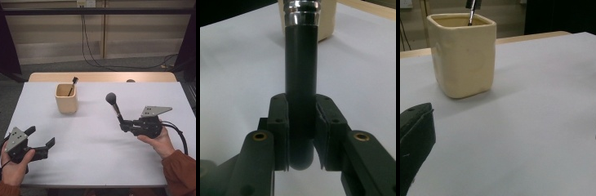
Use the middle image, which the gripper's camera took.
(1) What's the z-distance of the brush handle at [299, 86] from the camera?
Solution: around 7.8 cm
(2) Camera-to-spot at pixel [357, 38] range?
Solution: around 33.0 cm
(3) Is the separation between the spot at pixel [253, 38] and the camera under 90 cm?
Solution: yes
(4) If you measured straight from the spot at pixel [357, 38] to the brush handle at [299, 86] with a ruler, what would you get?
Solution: around 29.3 cm
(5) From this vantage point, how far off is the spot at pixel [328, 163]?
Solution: around 7.8 cm
